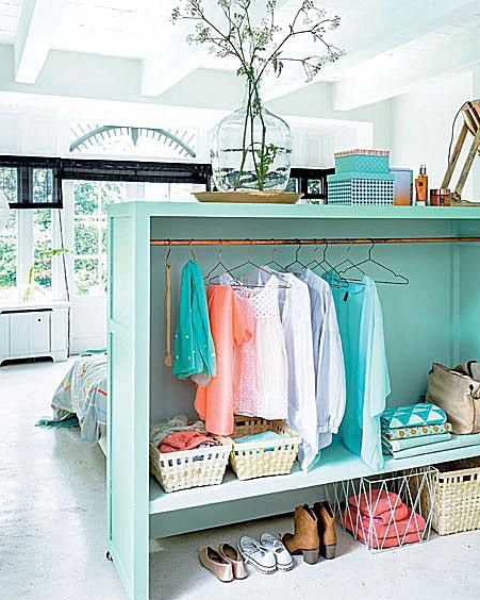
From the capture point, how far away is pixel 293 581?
2.78 metres

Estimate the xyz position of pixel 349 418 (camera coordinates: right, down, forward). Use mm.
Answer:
(484, 521, 3114)

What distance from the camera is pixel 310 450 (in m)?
2.86

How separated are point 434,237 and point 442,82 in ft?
9.03

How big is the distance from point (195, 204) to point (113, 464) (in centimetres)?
113

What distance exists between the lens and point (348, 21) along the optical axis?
420 centimetres

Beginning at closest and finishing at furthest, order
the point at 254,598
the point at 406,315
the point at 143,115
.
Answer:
the point at 254,598 → the point at 406,315 → the point at 143,115

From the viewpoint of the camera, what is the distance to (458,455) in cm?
310

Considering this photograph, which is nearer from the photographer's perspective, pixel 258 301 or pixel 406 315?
pixel 258 301

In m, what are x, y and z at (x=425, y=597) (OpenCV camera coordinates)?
(0.69, 1.10, 2.64)

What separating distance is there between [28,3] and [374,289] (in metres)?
2.30

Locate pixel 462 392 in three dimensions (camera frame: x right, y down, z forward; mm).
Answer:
(1005, 415, 3160)

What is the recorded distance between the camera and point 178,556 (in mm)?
3008

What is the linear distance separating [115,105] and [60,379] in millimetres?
2499

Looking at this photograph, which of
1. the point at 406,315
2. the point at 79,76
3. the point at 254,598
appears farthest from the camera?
the point at 79,76

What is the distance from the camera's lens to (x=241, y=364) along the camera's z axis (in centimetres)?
280

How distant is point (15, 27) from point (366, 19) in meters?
2.13

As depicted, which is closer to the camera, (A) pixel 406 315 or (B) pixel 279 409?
(B) pixel 279 409

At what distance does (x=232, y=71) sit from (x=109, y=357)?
3128 mm

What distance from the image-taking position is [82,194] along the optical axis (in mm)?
7375

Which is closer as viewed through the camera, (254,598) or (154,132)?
(254,598)

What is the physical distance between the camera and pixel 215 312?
273 centimetres

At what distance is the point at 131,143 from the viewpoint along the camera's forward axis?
24.3ft
